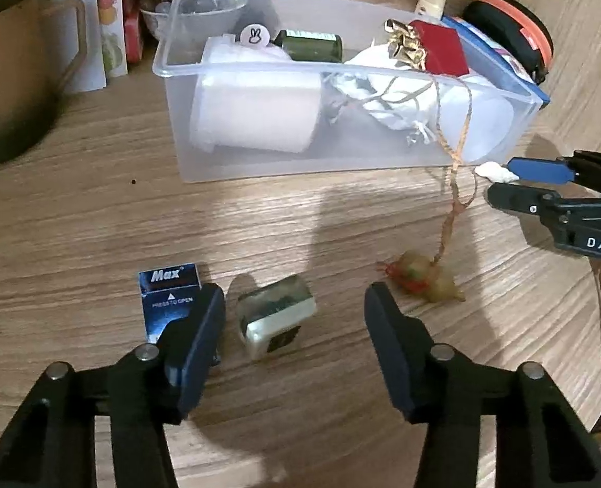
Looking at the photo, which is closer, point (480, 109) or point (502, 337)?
point (502, 337)

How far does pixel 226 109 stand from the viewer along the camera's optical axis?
13.6 centimetres

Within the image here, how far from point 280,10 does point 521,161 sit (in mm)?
240

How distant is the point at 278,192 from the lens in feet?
0.593

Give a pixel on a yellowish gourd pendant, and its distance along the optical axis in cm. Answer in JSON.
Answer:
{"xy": [427, 279], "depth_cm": 14.6}

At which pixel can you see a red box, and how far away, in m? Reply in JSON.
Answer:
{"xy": [443, 47], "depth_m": 0.218}

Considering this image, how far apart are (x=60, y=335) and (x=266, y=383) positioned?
94 mm

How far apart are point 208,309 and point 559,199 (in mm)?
206

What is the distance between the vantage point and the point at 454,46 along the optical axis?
8.88 inches

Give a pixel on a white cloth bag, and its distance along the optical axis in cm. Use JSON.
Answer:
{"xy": [379, 90], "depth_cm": 14.7}

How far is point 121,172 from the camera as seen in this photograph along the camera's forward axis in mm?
168

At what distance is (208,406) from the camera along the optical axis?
11.1 centimetres

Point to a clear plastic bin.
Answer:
[348,121]

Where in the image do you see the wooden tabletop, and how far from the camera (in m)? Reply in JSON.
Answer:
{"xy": [60, 226], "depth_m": 0.139}

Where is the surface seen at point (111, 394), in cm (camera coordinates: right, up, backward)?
(-4.2, -3.6, -5.9)

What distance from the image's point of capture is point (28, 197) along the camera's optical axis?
14.3 centimetres

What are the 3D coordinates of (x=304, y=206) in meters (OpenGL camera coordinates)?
(0.002, 0.021, -0.178)

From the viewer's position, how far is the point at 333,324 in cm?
14.1

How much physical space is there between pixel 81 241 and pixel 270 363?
11.1cm

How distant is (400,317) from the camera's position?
9.1 centimetres

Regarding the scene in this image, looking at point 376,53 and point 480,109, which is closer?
point 480,109

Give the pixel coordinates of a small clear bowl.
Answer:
(206, 9)

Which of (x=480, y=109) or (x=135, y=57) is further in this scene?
(x=135, y=57)
